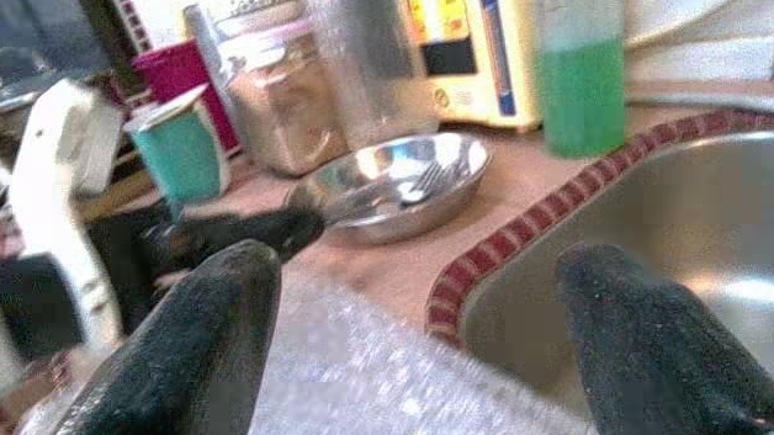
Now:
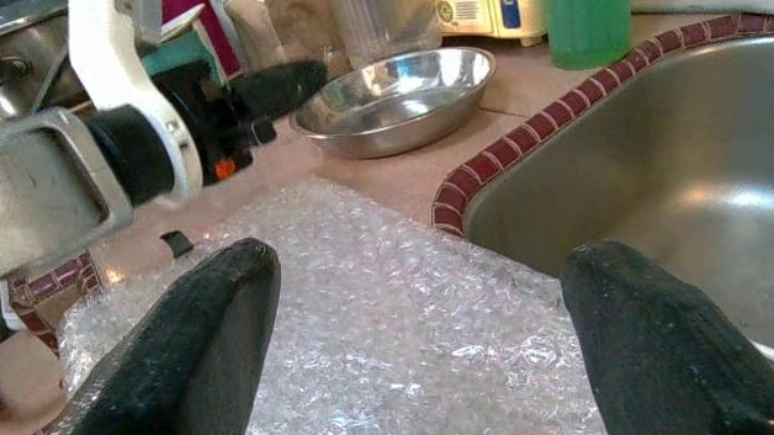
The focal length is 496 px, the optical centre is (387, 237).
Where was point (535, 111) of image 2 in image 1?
[533, 201]
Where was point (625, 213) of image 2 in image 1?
hidden
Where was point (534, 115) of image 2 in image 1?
[531, 205]
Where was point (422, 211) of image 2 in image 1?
[415, 310]
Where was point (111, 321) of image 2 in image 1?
hidden
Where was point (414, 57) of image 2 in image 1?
[410, 142]
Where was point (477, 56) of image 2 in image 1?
[473, 143]
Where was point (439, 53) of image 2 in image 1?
[435, 139]
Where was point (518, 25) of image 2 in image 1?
[513, 113]
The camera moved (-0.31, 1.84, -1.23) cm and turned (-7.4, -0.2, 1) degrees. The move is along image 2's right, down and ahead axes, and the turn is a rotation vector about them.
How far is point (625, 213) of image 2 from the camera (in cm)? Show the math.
In image 1: hidden, so can't triangulate
Depth by eye ≈ 40.6 cm
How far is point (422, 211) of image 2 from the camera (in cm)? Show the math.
In image 1: (415, 310)
Lens distortion: small
Without the rotation = (415, 310) rotated by (7.4, 0.2, -1) degrees = (417, 245)
Shift in y = 245 − 211 = 34 px
Pixels from centre = 245 − 237 = 8 px
Depth = (focal length × move down − pixels from centre × move ahead) / shift = (496 × 1.84 − 8 × (-1.23)) / 34 = (912.64 − (-9.84)) / 34 = 922.48 / 34 = 27.1 cm
